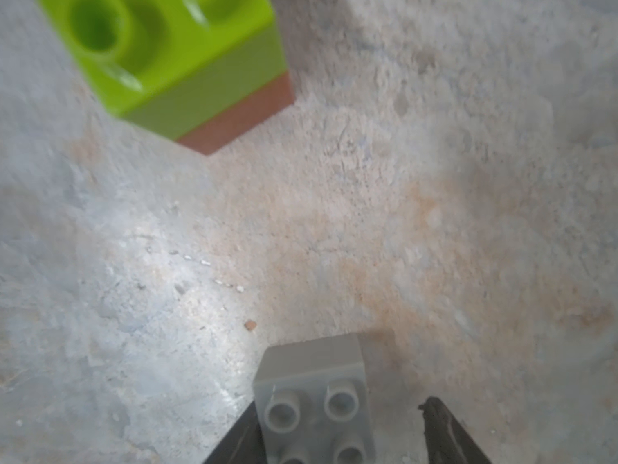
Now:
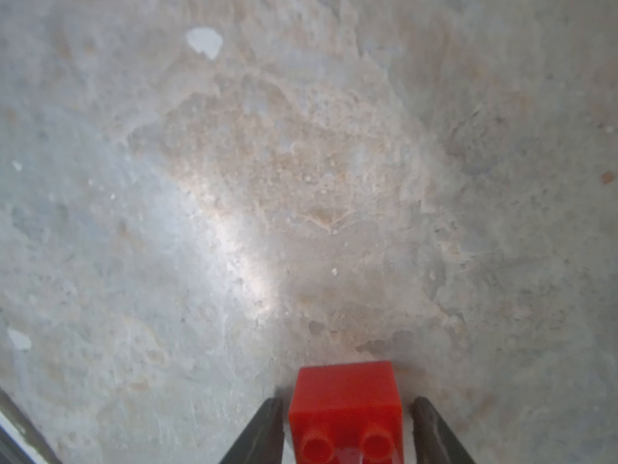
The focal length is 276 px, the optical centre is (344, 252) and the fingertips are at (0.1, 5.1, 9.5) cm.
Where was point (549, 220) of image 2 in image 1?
[209, 362]
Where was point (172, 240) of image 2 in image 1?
out of view
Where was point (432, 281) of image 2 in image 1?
[116, 422]
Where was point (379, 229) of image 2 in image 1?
[54, 383]
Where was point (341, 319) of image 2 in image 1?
out of view
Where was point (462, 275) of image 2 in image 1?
[144, 414]
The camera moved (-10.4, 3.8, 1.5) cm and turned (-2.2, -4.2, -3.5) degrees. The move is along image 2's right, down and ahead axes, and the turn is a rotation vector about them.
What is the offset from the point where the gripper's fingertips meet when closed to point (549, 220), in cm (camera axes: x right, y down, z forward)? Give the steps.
In image 1: (209, 362)
Lens distortion: small
With the camera's turn undone = (209, 362) rotated by (2.2, 4.2, 3.5) degrees = (229, 339)
Shift in x = 229 - 549 = -320 px
Pixels from centre = 229 - 344 = -115 px
Depth = (focal length * move right - pixels from centre * move ahead) / shift = (276 * (-10.4) - (-115) * 1.5) / (-320) = (-2870.4 - (-172.5)) / (-320) = -2697.9 / (-320) = 8.4 cm
Right of the camera = (x - centre x) * depth / focal length = (549 - 344) * 8.4 / 276 = 6.2 cm
Down from the camera = (y - centre y) * depth / focal length = (220 - 252) * 8.4 / 276 = -1.0 cm
From the fingertips = (right, down, depth) - fingertips = (6.2, -1.0, 8.4) - (0.1, 5.1, 9.5) = (6.1, -6.1, -1.1) cm
Between the fingers? no
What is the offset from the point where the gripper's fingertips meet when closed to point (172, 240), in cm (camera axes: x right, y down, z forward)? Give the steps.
In image 1: out of view, so can't triangulate
Depth by eye: about 8.7 cm
Right of the camera = (x - centre x) * depth / focal length = (172 - 344) * 8.7 / 276 = -5.4 cm
Down from the camera = (y - centre y) * depth / focal length = (240 - 252) * 8.7 / 276 = -0.4 cm
From the fingertips = (right, down, depth) - fingertips = (-5.4, -0.4, 8.7) - (0.1, 5.1, 9.5) = (-5.5, -5.5, -0.8) cm
Between the fingers? no
